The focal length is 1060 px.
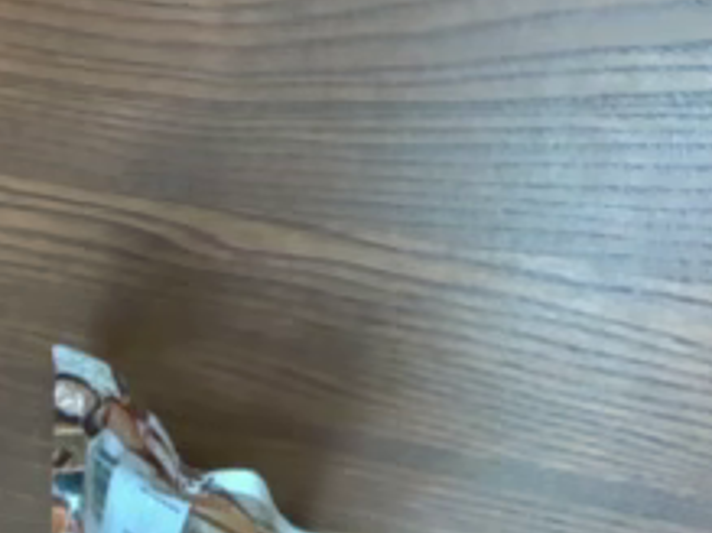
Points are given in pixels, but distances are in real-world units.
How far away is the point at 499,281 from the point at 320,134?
0.271 feet

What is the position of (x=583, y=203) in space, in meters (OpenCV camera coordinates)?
(0.078, -0.023, 0.388)

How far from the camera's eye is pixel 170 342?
394 millimetres

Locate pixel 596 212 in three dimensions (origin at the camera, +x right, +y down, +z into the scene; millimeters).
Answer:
(83, -20, 388)

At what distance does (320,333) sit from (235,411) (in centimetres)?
4.3

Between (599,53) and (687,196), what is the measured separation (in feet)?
0.191

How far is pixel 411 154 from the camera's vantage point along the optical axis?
389 mm

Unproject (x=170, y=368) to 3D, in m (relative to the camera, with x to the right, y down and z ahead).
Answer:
(-0.070, 0.038, 0.395)

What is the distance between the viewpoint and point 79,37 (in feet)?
1.286

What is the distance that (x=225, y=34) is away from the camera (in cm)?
39.0

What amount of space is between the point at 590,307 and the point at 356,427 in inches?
3.65

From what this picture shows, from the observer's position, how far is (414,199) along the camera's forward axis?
1.278 feet

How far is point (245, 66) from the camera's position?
39.0 centimetres

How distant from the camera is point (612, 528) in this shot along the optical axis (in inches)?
15.40

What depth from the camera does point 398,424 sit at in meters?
0.393

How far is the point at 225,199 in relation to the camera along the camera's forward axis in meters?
0.392

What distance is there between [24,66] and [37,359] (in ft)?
0.372

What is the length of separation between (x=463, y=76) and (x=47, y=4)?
161 millimetres
